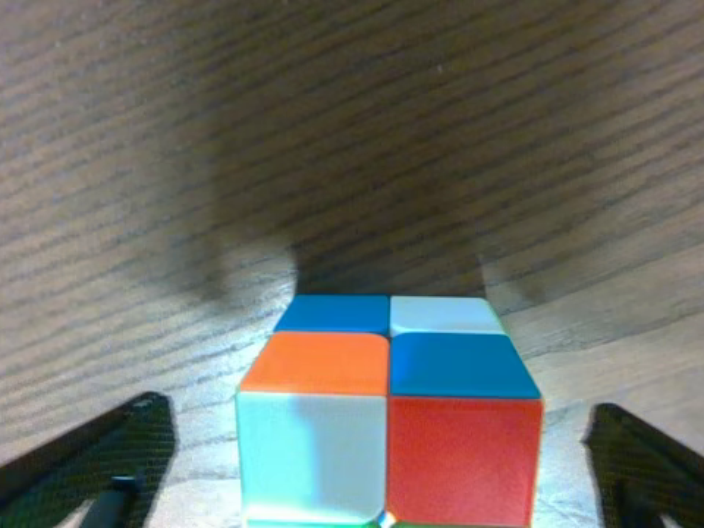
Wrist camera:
Less than 20 centimeters from the camera: is that where the surface at [671, 33] is? Answer yes or no.
=> Yes.
Determine whether the surface at [522, 449] is positioned at a distance of less than 9 centimeters from the camera. Answer yes or no.
=> Yes.
Which one is farther, camera-wise: the surface at [119, 396] or the surface at [77, 49]?
=> The surface at [119, 396].
Would the surface at [203, 480] be more than 6.2 centimeters from the camera in this shot? Answer yes or no.
=> Yes.
Estimate depth: the surface at [65, 55].
=> 11.6 centimeters.
So how far away from us is the surface at [294, 289] in this picture?
=> 12.5 centimeters.
Estimate how far the surface at [65, 55] lies from the surface at [294, 289] in the physical scene.
=> 7.8 centimeters.
